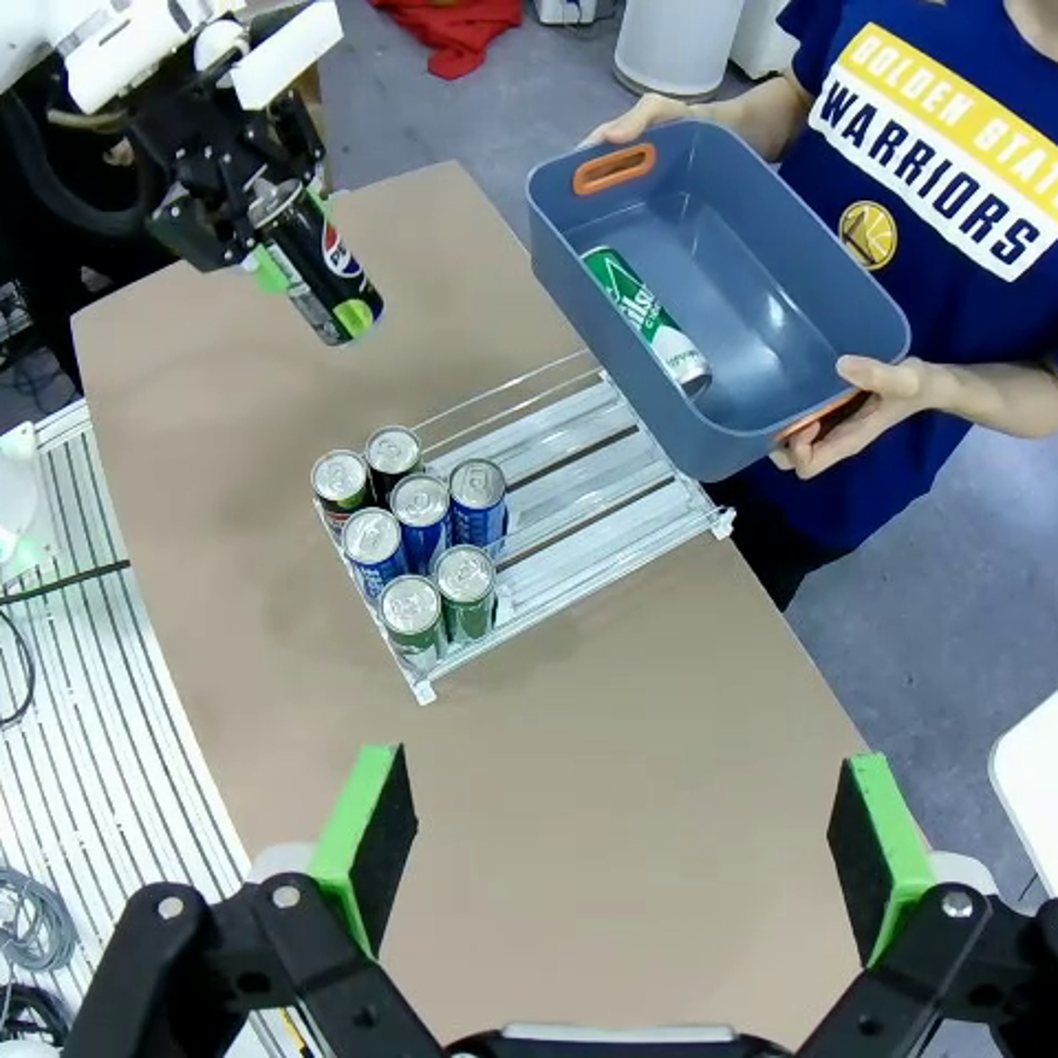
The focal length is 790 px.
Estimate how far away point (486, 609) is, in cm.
68.3
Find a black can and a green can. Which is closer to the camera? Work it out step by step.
Black can: pixel (333, 296), depth ≈ 48.6 cm
Green can: pixel (466, 574), depth ≈ 65.8 cm
Comparison: 48.6 < 65.8
Closer to the camera: black can
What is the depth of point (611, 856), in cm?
71.3
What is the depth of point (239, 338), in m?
0.88
